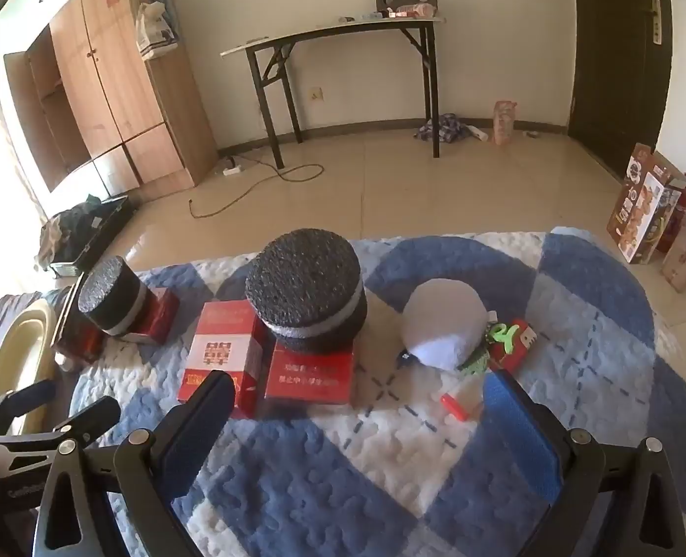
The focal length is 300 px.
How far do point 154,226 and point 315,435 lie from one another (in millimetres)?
1566

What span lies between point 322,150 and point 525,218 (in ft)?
3.576

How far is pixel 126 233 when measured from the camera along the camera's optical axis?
139.6 cm

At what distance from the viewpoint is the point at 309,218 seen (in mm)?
1138

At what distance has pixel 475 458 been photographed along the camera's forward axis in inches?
5.61

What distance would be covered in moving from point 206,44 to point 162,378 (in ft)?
6.116

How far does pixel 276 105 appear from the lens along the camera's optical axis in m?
1.566

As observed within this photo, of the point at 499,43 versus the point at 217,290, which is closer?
the point at 217,290

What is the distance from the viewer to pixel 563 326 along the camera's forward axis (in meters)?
0.175

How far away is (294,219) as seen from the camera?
1.152 m

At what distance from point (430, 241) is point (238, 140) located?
1.856 m

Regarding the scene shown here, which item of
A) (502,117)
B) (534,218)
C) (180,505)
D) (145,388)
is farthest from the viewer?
(502,117)

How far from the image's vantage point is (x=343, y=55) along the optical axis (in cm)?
133.0

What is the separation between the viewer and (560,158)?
123.3 cm

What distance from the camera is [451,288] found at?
18.6 centimetres

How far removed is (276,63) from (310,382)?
1.666 meters

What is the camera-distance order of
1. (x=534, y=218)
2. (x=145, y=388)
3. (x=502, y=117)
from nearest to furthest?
(x=145, y=388) < (x=534, y=218) < (x=502, y=117)

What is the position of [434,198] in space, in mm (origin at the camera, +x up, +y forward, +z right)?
(309, 1113, 350)

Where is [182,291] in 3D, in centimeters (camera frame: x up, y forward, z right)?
(-1.3, 28.5, -16.7)

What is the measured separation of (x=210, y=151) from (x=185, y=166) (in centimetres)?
30.6

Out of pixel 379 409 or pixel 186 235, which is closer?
pixel 379 409

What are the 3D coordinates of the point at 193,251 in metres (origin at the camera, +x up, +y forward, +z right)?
(0.109, 1.133, -0.610)

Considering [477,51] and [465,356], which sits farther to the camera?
[477,51]
